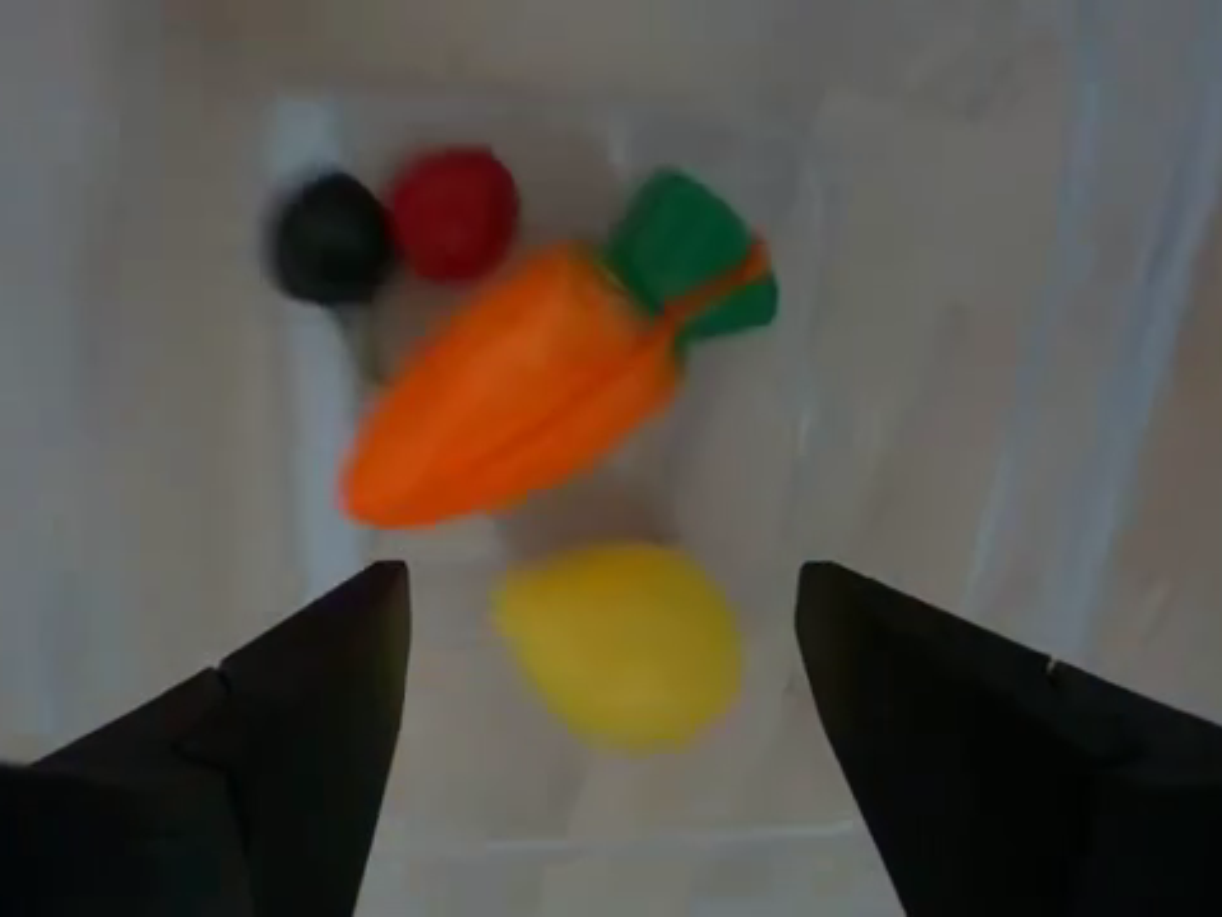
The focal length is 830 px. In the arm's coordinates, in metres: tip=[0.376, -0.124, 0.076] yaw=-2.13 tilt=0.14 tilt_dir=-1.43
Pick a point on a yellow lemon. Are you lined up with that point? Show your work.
Yellow lemon: pixel (614, 620)
Where the gripper would land: (560, 503)
Gap right in the picture ≈ 0.011 m
Gap up in the picture ≈ -0.023 m
Picture right, in the arm's axes = (cos(yaw), sin(yaw)) = (cos(-2.13), sin(-2.13)) = (-0.531, -0.848)
Picture up, in the arm's axes = (-sin(yaw), cos(yaw)) = (0.848, -0.531)
Move = gap right × picture right + gap up × picture up = 0.011 × (-0.531, -0.848) + (-0.023) × (0.848, -0.531) = (-0.025, 0.003) m
Goal = tip + move = (0.376, -0.124) + (-0.025, 0.003) = (0.351, -0.121) m
Length of the move = √((-0.025)² + 0.003²) = 0.025 m
Lined up (within 0.02 m)? 0.025 ≥ 0.02, so no
